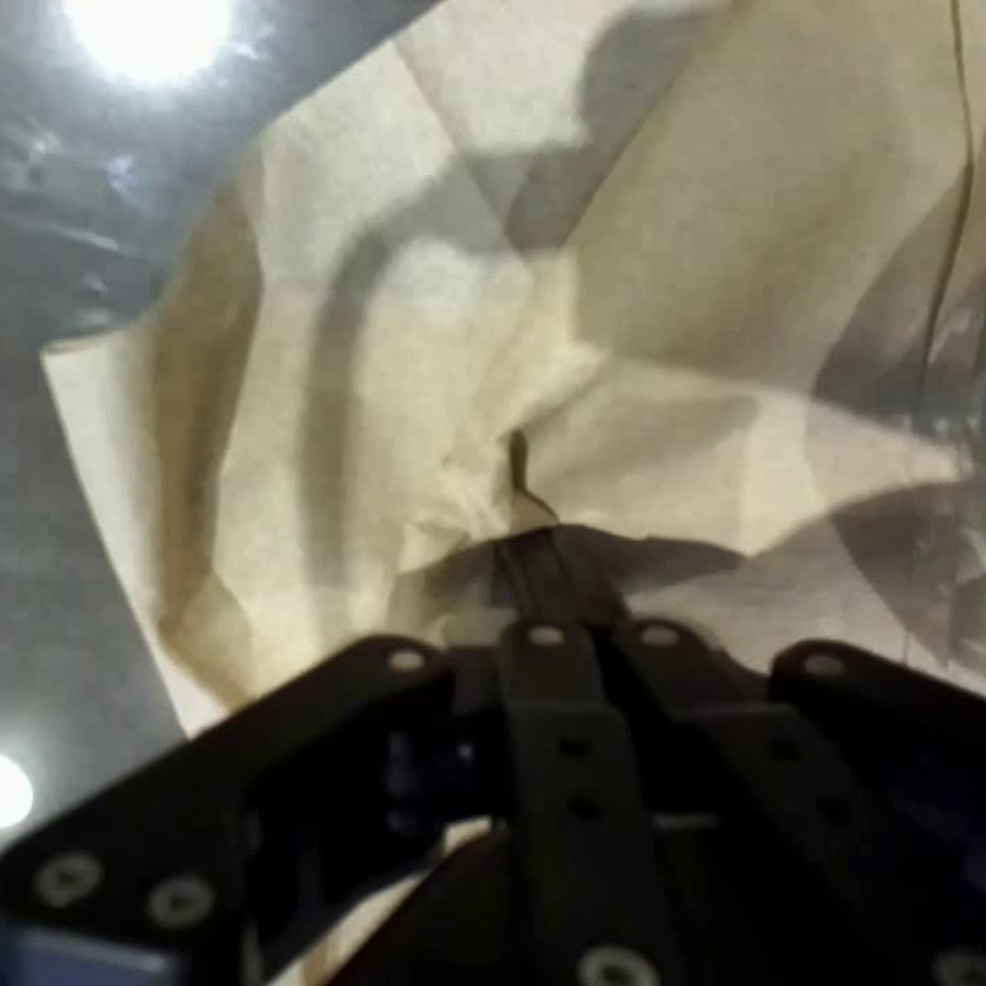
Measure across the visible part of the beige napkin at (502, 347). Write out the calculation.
Actual size ≈ 14.6 cm
Edge pixels: (53, 390), (983, 302)
Size in pixels = √((983 - 53)² + (390 - 302)²) = 934 px
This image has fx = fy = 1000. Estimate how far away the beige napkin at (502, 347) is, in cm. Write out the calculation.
Distance from the camera = focal length × actual size / size in pixels = 1000 × 14.6 / 934 = 15.6 cm
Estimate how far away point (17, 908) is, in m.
0.080
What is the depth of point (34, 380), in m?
0.172
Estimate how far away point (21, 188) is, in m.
0.160
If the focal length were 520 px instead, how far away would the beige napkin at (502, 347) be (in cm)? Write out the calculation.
Distance from the camera = focal length × actual size / size in pixels = 520 × 14.6 / 934 = 8.1 cm
